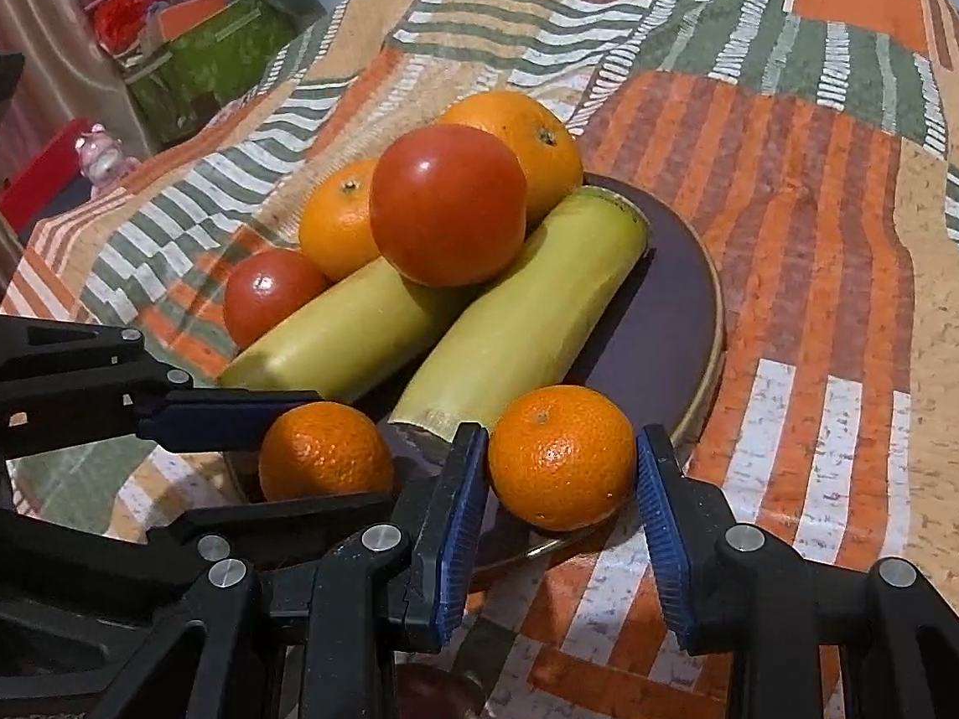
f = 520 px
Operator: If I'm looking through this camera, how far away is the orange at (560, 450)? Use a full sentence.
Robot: From the viewpoint of this photo, the orange at (560, 450) is 103 mm away.
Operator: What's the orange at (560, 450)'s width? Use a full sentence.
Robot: For the orange at (560, 450), the width is 32 mm.
